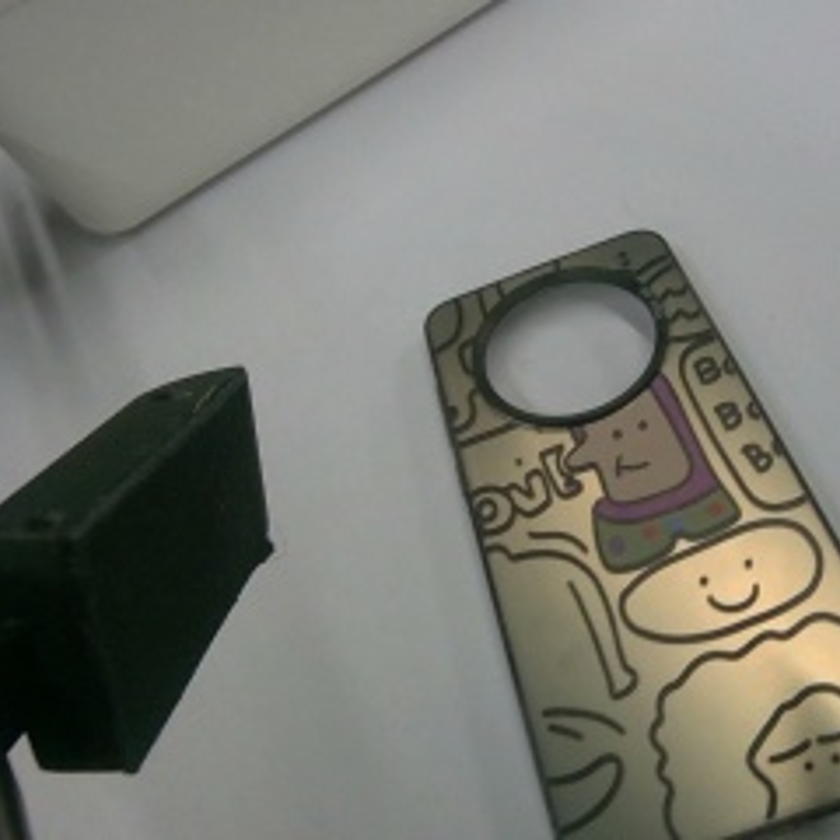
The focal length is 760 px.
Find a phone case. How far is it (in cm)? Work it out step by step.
Pixel: (670, 561)
Edges: (496, 599), (811, 494)
Size in pixels = sqrt((811 - 496)^2 + (599 - 494)^2) = 332 px
Physical size ≈ 7.7 cm
Depth = focal length * physical size / size in pixels = 760 * 7.7 / 332 = 17.6 cm
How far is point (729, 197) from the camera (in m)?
0.247
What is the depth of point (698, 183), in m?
0.254
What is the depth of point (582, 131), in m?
0.285
